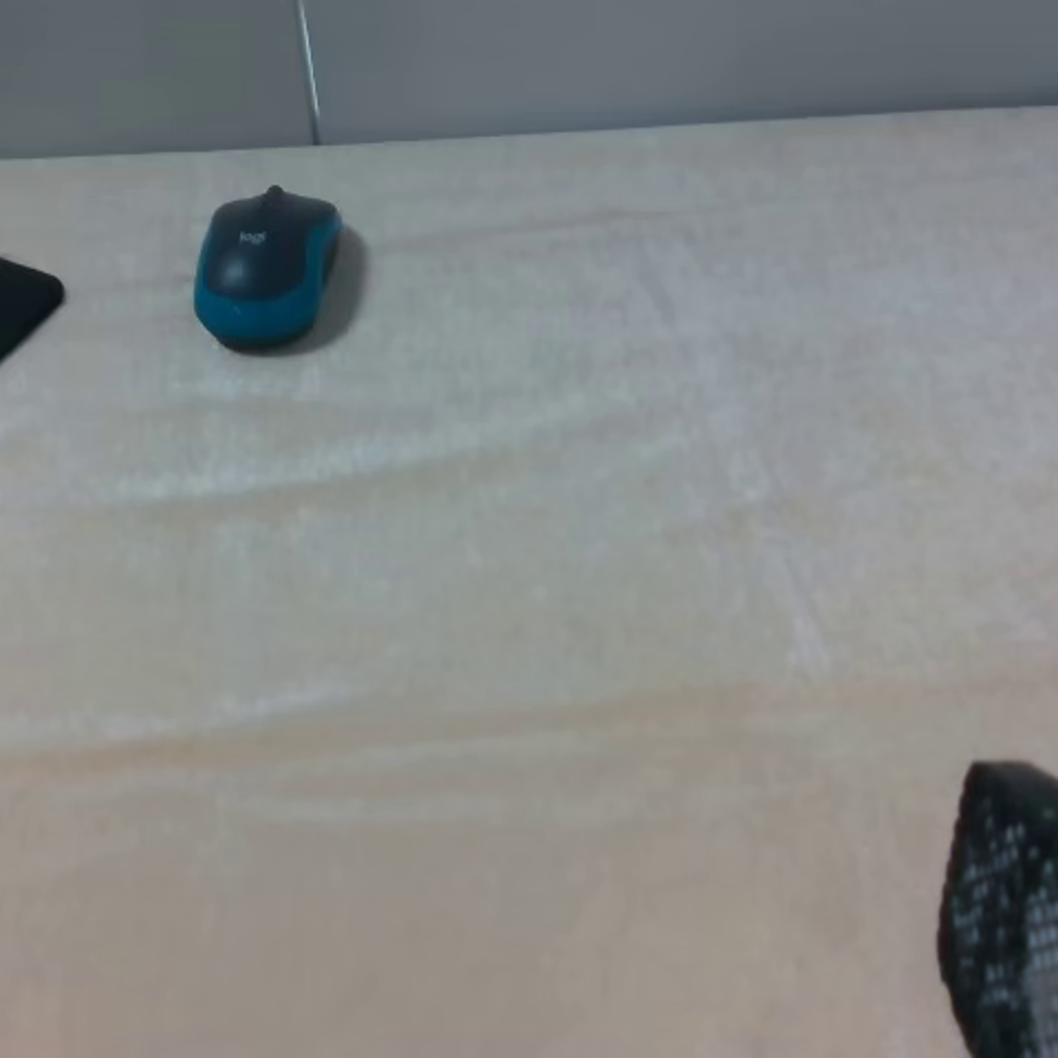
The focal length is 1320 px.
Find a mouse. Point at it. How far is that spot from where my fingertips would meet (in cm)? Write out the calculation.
Where the fingertips would meet: at (430, 878), depth ≈ 12.0 cm
Mouse: at (267, 265), depth ≈ 54.6 cm
Forward = object depth - fingertip depth = 54.6 - 12.0 = 42.6 cm
Right of the fingertips ≈ -5.0 cm
Down from the fingertips ≈ -14.3 cm
Total distance = √(forward² + right² + down²) = √(42.6² + (-5.0)² + (-14.3)²) = 45.2 cm
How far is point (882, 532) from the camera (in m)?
0.468
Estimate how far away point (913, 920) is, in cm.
37.2
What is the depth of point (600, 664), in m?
0.440
